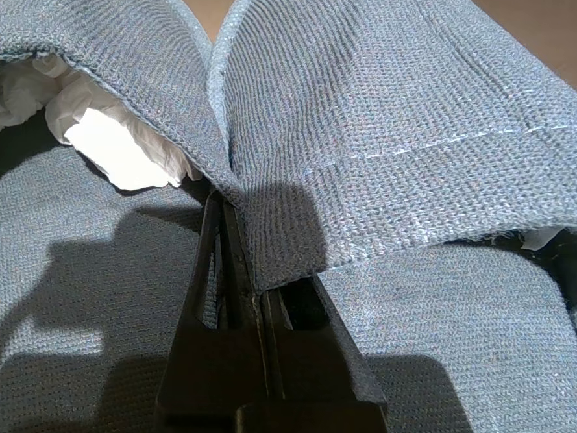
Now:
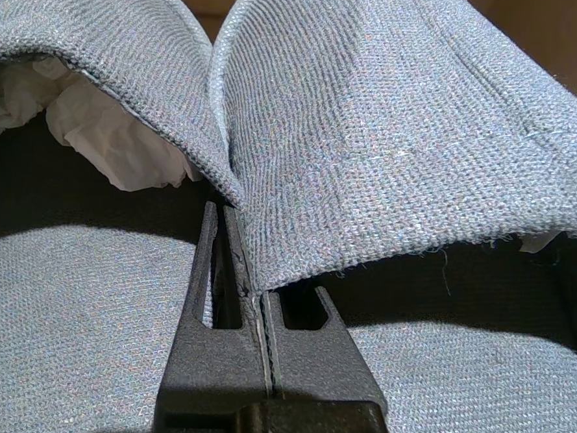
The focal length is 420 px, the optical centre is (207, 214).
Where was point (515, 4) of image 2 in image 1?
out of view
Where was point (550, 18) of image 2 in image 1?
out of view
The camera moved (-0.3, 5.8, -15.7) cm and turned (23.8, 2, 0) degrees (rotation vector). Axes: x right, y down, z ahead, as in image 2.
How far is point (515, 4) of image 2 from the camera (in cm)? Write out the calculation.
Same point in image 1: out of view, so can't triangulate
Depth ≈ 98.1 cm
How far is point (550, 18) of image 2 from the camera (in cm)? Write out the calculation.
Same point in image 1: out of view, so can't triangulate
Depth ≈ 87.6 cm
